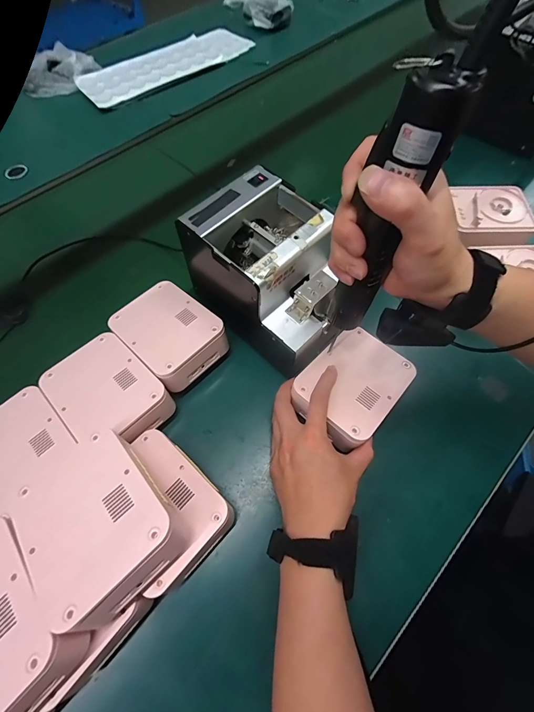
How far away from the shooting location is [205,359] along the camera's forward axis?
39.9 centimetres

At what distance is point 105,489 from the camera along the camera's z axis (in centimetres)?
27.0

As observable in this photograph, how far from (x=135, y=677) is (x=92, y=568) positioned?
0.510 ft

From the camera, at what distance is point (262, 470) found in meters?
0.380

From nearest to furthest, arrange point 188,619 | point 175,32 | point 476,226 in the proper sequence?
point 188,619, point 476,226, point 175,32

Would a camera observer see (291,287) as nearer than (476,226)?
Yes

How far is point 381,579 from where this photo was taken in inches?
13.37

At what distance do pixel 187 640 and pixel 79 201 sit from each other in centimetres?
93.8

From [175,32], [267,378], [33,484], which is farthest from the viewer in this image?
[175,32]

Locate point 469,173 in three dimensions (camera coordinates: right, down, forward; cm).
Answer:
(38.6, -34.7, 62.4)

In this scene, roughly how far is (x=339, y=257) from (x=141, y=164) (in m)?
0.814

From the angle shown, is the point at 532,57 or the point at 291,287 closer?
the point at 291,287

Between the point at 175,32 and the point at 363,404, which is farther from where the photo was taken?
the point at 175,32

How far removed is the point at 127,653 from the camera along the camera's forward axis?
0.301 meters

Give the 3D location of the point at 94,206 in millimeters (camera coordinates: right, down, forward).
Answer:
(-453, -393, 864)

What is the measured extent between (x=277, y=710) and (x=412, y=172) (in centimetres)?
38.0

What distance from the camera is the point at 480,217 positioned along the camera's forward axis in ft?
1.622

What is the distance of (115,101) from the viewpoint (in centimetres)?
71.7

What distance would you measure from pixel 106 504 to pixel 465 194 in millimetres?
621

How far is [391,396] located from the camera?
362 mm

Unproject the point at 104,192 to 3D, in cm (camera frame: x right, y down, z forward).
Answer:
(-42.2, -42.6, 85.3)

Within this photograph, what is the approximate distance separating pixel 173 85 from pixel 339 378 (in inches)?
31.77

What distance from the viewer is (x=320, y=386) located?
349mm
